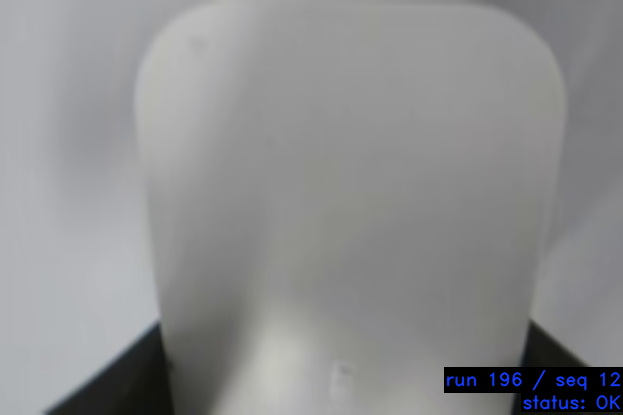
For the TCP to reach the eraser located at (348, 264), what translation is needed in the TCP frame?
Right 1 mm; up 29 mm; back 17 mm
